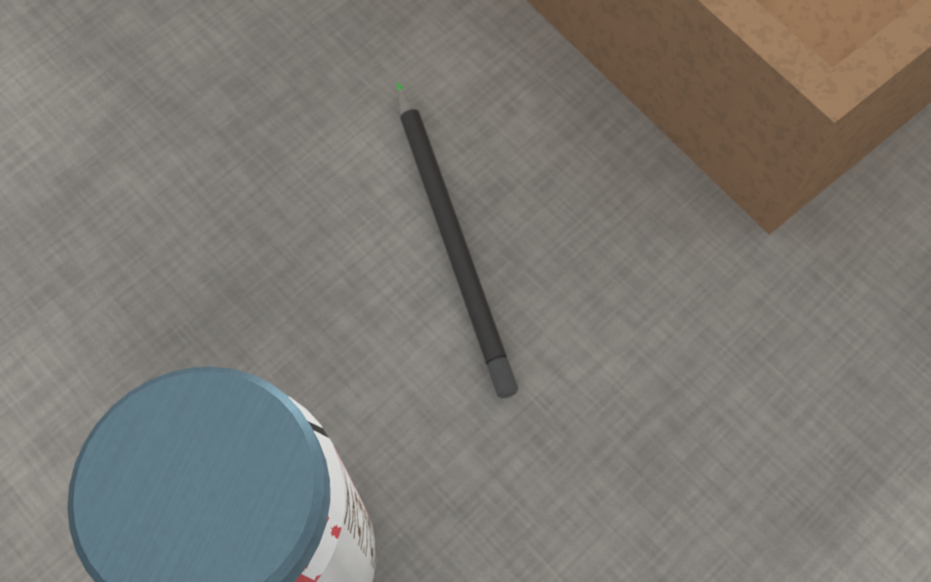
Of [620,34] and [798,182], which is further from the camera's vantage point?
[620,34]

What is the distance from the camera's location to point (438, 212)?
14.68 inches

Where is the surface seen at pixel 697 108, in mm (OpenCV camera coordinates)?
(79, -62, 362)

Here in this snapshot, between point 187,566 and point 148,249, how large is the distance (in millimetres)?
174

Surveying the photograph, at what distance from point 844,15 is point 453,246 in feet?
0.58

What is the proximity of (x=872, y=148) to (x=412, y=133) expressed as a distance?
0.17 metres

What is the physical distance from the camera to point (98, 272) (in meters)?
0.37

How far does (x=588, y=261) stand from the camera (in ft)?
1.22

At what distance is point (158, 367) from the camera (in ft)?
1.18

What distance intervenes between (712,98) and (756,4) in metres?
0.04

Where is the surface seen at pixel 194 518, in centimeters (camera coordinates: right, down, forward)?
(-5.9, 4.9, 23.2)

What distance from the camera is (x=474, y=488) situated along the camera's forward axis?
0.34m

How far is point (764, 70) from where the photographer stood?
1.043ft

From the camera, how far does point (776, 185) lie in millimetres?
352

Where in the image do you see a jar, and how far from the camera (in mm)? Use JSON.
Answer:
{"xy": [215, 488], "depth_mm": 234}

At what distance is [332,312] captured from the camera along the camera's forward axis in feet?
1.20

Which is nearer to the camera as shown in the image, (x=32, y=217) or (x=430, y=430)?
(x=430, y=430)

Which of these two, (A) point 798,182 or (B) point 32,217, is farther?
(B) point 32,217
